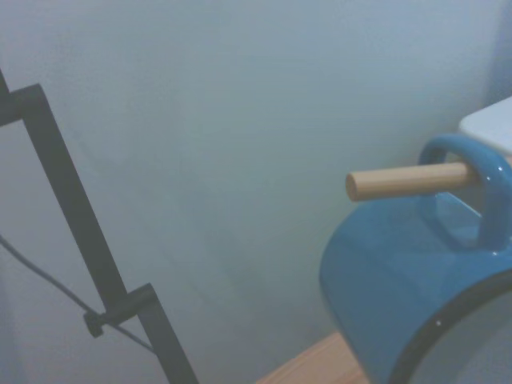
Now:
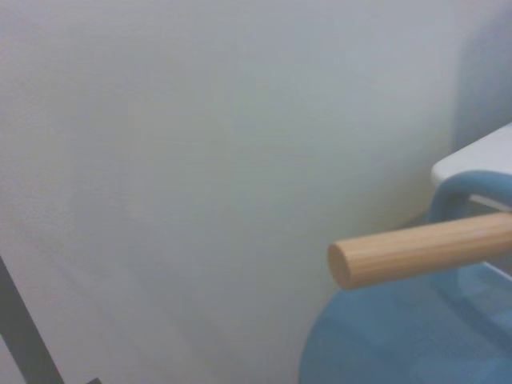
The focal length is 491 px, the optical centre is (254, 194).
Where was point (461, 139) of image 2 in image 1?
[491, 93]
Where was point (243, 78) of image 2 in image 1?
[288, 25]
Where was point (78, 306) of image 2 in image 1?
[132, 217]
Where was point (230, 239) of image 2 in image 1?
[264, 171]
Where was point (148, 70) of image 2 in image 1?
[204, 13]
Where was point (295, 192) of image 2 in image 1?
[326, 133]
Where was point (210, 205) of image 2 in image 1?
[249, 139]
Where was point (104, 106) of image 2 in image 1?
[164, 45]
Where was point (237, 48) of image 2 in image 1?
out of view
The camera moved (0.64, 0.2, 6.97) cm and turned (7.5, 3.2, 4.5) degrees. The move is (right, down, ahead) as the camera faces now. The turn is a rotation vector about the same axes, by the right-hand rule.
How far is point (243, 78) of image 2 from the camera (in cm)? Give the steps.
Match in image 1: (288, 25)
Lens distortion: small
Without the rotation = (288, 25) rotated by (-7.5, -3.2, -4.5) degrees = (249, 93)
Shift in y = 93 - 78 = 15 px
Pixels from centre = 93 - 194 = -101 px
Depth = (focal length * move down - pixels from centre * move ahead) / shift = (491 * 0.2 - (-101) * 6.97) / 15 = (98.2 - (-703.97)) / 15 = 802.17 / 15 = 53.5 cm
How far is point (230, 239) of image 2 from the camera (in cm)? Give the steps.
Match in image 1: (264, 171)
Lens distortion: small
Without the rotation = (264, 171) rotated by (-7.5, -3.2, -4.5) degrees = (237, 236)
Shift in x = 237 - 230 = 7 px, too small to triangulate
Depth by eye ~ 59.4 cm
